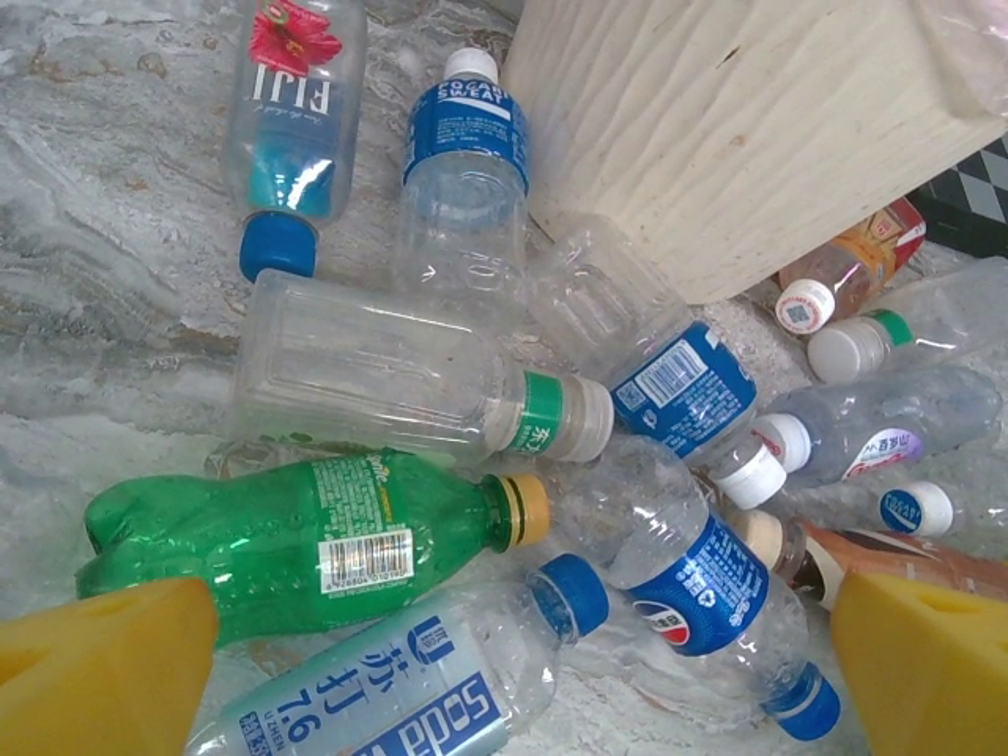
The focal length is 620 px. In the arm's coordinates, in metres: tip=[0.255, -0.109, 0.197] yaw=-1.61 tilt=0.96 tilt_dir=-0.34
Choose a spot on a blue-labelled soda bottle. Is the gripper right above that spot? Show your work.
Blue-labelled soda bottle: at (394, 693)
Spot straight below the gripper: (370, 645)
Gap right in the image: about 0.009 m
Gap up in the image: about -0.015 m
Image right, in the arm's axes = (cos(yaw), sin(yaw)) = (cos(-1.61), sin(-1.61)) = (-0.039, -0.999)
Image up, in the arm's axes = (-sin(yaw), cos(yaw)) = (0.999, -0.039)
Move = gap right * image right + gap up * image up = 0.009 * (-0.039, -0.999) + (-0.015) * (0.999, -0.039) = (-0.015, -0.008) m
Goal = tip + move = (0.255, -0.109) + (-0.015, -0.008) = (0.240, -0.117) m
Length of the move = sqrt((-0.015)^2 + (-0.008)^2) = 0.017 m
Lined up (within 0.02 m)? 0.017 < 0.02, so yes
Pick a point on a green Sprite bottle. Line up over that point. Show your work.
Green Sprite bottle: at (300, 544)
Spot straight below the gripper: (370, 645)
Gap right in the image: about -0.027 m
Gap up in the image: about 0.030 m
Image right, in the arm's axes = (cos(yaw), sin(yaw)) = (cos(-1.61), sin(-1.61)) = (-0.039, -0.999)
Image up, in the arm's axes = (-sin(yaw), cos(yaw)) = (0.999, -0.039)
Move = gap right * image right + gap up * image up = -0.027 * (-0.039, -0.999) + 0.030 * (0.999, -0.039) = (0.031, 0.026) m
Goal = tip + move = (0.255, -0.109) + (0.031, 0.026) = (0.286, -0.083) m
Length of the move = sqrt(0.031^2 + 0.026^2) = 0.040 m
Lined up already (within 0.02 m)? 0.040 >= 0.02, so no
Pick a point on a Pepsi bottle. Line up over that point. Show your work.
Pepsi bottle: at (693, 567)
Spot straight below the gripper: (370, 645)
Gap right in the image: about 0.127 m
Gap up in the image: about 0.031 m
Image right, in the arm's axes = (cos(yaw), sin(yaw)) = (cos(-1.61), sin(-1.61)) = (-0.039, -0.999)
Image up, in the arm's axes = (-sin(yaw), cos(yaw)) = (0.999, -0.039)
Move = gap right * image right + gap up * image up = 0.127 * (-0.039, -0.999) + 0.031 * (0.999, -0.039) = (0.026, -0.128) m
Goal = tip + move = (0.255, -0.109) + (0.026, -0.128) = (0.281, -0.237) m
Length of the move = sqrt(0.026^2 + (-0.128)^2) = 0.131 m
Lined up already (within 0.02 m)? 0.131 >= 0.02, so no
